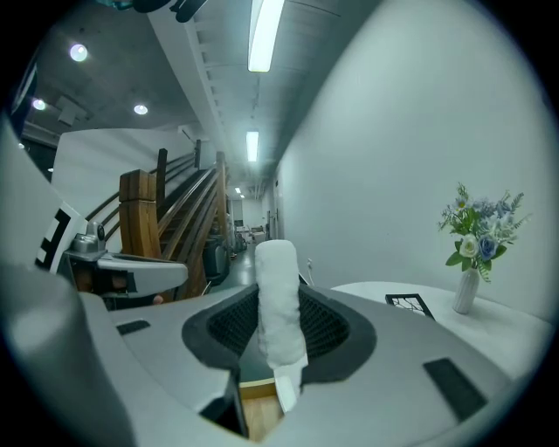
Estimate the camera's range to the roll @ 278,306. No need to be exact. 0.1m
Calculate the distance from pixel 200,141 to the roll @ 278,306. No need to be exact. 5.3m
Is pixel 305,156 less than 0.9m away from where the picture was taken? No
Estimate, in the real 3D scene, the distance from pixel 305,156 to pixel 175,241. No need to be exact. 1.5m
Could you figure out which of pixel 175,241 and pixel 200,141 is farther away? Pixel 200,141
